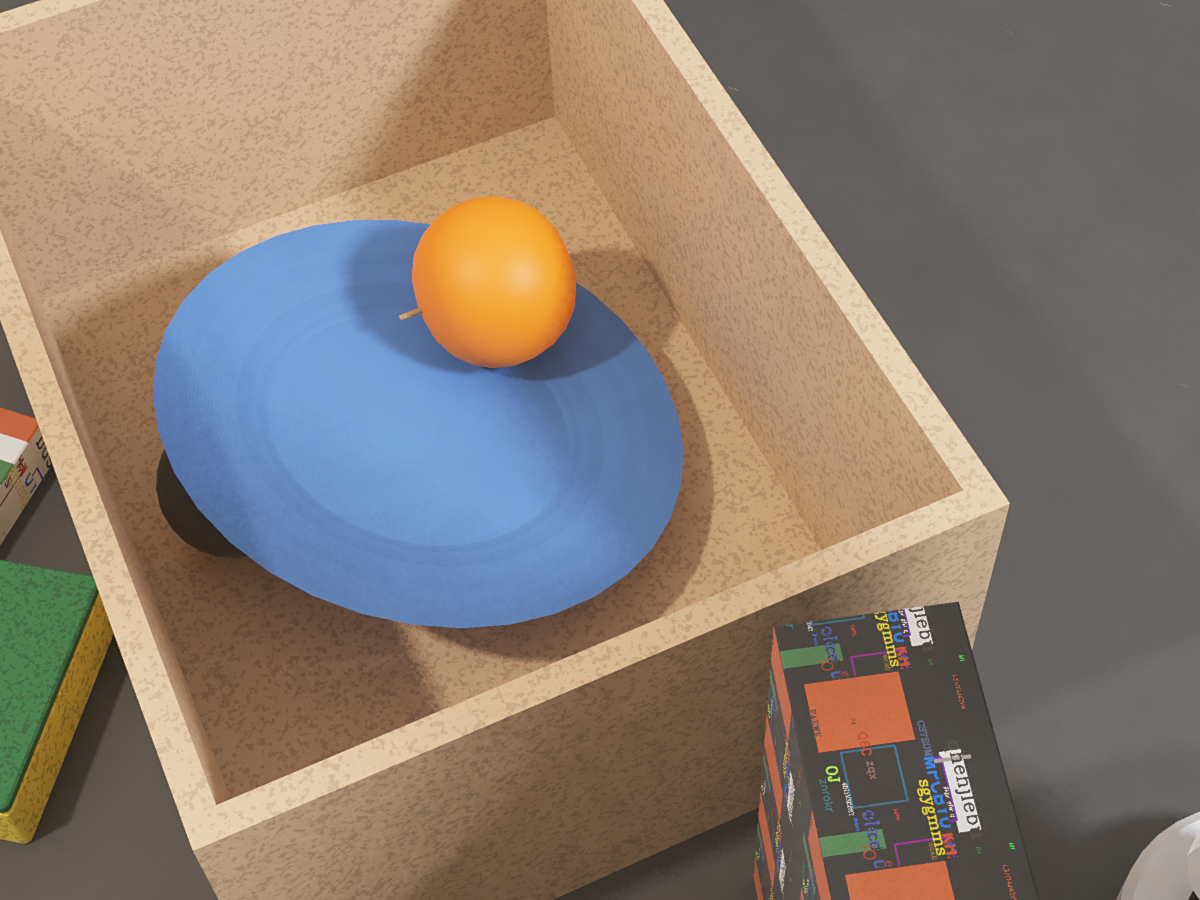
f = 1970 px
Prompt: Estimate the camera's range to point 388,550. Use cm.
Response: 81.3cm

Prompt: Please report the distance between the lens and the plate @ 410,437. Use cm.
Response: 86.0cm

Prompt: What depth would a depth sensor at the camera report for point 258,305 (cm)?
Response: 87.8cm

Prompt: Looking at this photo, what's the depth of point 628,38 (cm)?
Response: 86.0cm

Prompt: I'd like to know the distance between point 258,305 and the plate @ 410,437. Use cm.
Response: 9.3cm

